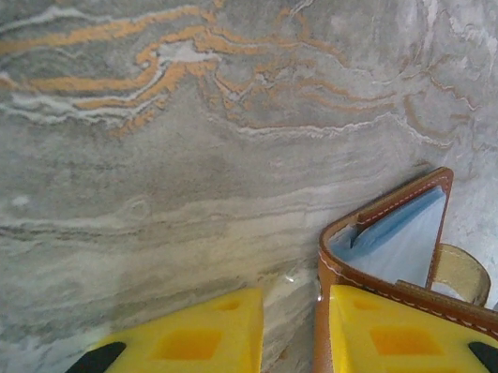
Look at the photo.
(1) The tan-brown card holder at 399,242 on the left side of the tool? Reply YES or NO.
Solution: NO.
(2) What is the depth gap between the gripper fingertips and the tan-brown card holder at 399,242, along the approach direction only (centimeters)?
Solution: 3.2 centimetres ahead.
